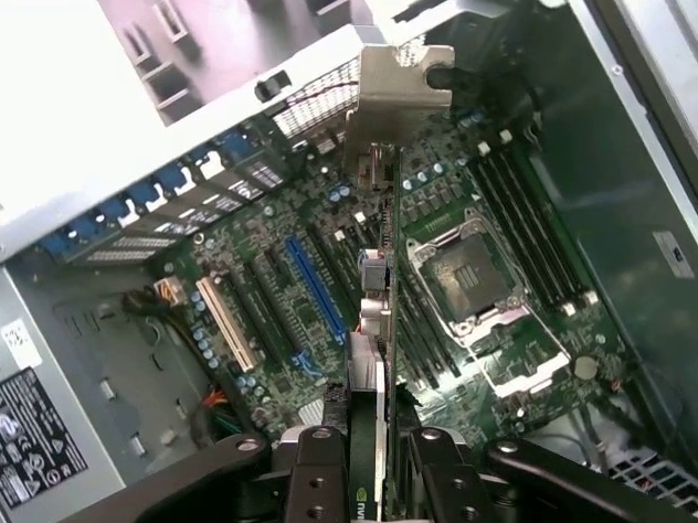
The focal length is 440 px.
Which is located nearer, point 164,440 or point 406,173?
point 164,440

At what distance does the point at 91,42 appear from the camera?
0.395m

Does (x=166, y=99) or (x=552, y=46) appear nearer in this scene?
(x=552, y=46)

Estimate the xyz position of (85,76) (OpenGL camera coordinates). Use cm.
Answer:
(-24.2, 17.0, -39.6)

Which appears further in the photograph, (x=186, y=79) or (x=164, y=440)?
(x=186, y=79)

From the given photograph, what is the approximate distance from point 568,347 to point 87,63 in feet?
1.627

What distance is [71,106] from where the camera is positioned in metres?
0.397

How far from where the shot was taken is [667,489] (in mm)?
324

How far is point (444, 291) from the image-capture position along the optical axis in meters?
0.365

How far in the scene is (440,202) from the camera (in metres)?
0.365

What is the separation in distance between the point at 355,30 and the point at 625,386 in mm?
359

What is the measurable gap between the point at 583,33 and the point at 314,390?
31.0cm

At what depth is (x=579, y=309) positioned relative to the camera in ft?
1.146

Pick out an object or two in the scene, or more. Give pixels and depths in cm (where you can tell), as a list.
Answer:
- gpu [374, 328]
- motherboard [442, 179]: 36.6 cm

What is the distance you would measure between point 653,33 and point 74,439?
0.365m

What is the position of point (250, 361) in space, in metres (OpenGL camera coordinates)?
(-0.082, -0.083, -0.360)

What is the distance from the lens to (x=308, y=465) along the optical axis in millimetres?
89

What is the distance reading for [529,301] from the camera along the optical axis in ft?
1.189
